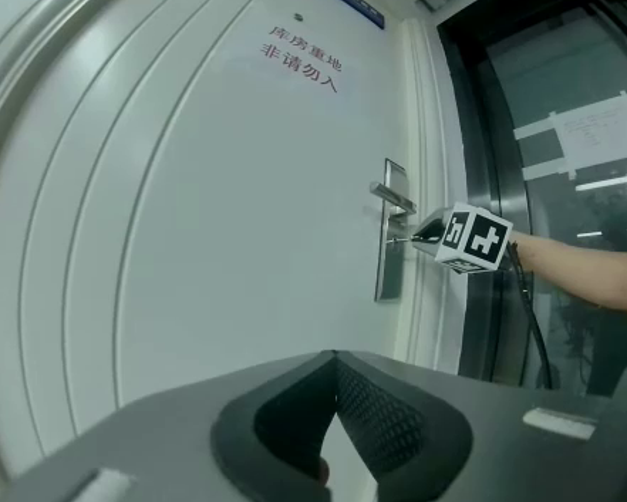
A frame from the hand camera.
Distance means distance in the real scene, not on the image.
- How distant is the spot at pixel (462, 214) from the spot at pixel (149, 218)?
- ~16.5 in
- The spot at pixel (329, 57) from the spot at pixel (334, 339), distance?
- ~24.8 in
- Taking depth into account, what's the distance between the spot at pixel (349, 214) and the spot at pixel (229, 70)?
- ~13.9 in
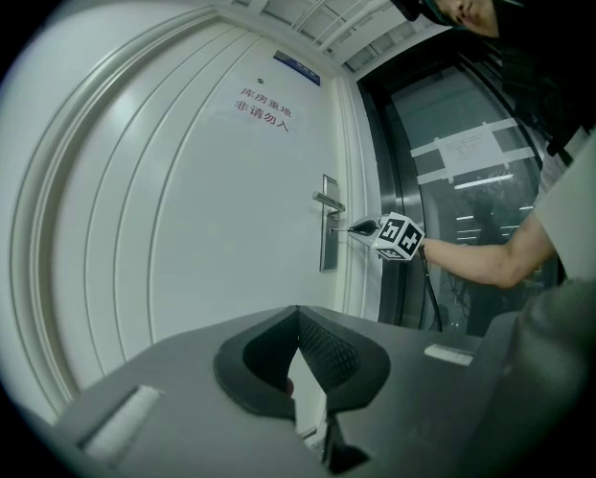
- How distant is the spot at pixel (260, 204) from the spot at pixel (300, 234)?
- ~5.5 in
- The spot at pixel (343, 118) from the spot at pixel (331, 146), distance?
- ~9.1 in
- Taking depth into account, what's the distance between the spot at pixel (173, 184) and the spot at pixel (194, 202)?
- ~2.4 in
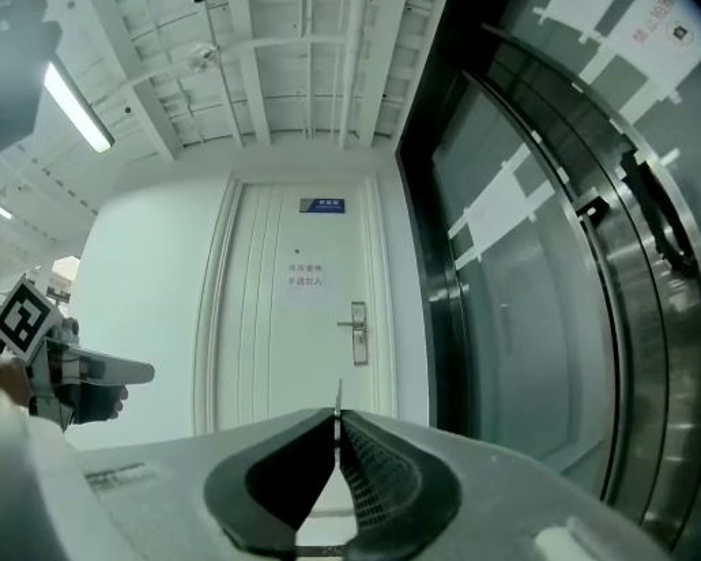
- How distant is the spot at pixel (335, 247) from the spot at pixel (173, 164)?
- ~64.6 in
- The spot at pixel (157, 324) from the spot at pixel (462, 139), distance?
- ~75.6 in
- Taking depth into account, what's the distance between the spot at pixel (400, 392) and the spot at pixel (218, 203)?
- ~61.9 in
